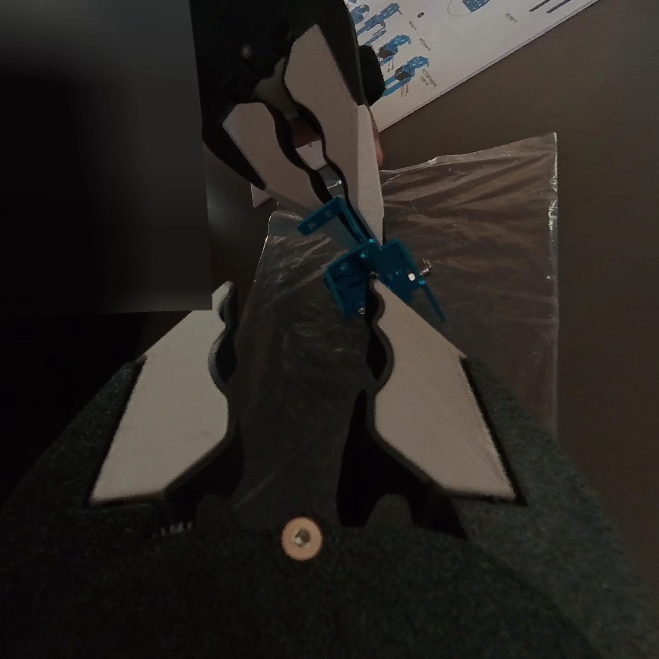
Relative to the camera, is point column 635, row 510 nearer than point column 561, row 60? Answer: Yes.
Relative to the camera, is point column 492, row 60 nearer than point column 128, row 458? Answer: No.
Relative to the camera, is point column 466, row 485 nearer than point column 435, row 159? Answer: Yes.
How far does point column 422, row 243 lie from the point of view of this shot (centimeters)? Answer: 19.8
Tell me the distance between point column 561, row 60 and point column 422, row 243. Answer in centimeters. Answer: 13.6
